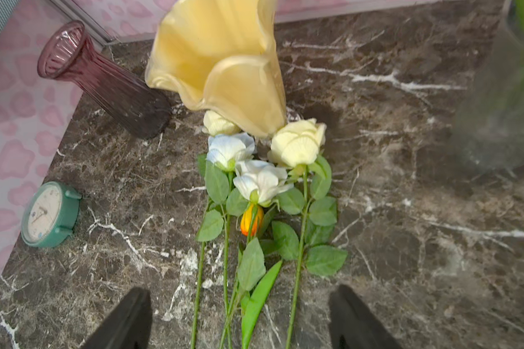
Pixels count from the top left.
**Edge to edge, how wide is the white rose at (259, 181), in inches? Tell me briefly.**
Close to 2.8 in.

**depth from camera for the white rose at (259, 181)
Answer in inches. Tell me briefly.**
Somewhere near 14.7 in.

